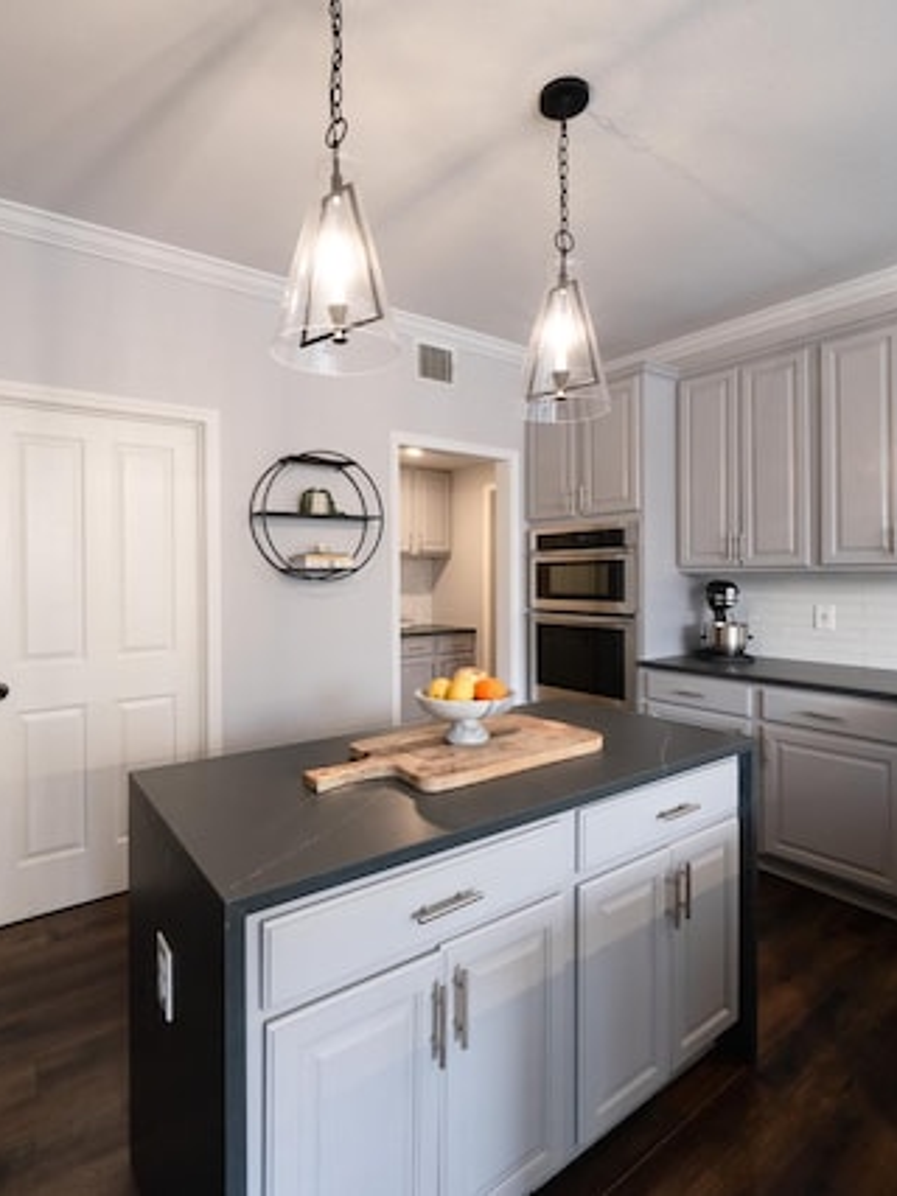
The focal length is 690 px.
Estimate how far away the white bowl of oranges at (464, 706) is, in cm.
162.7
